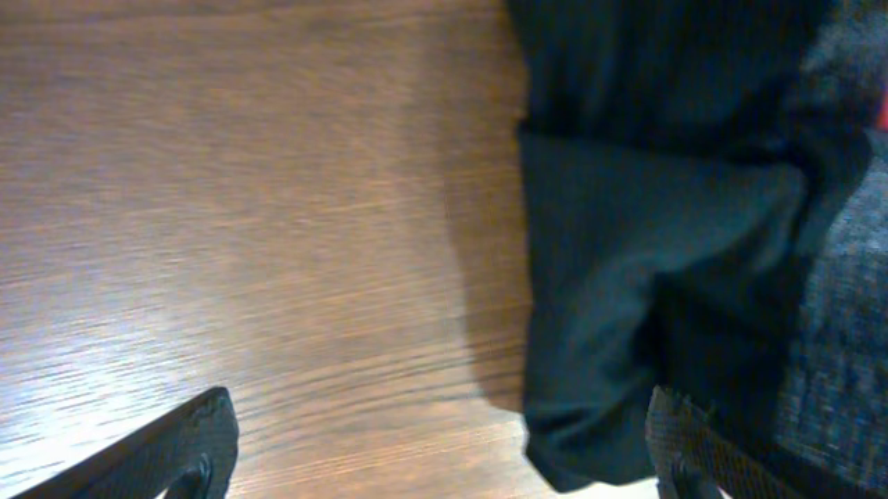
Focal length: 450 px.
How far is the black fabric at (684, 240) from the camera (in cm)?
13.9
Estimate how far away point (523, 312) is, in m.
0.200
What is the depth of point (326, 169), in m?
0.162
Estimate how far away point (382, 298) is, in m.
0.184
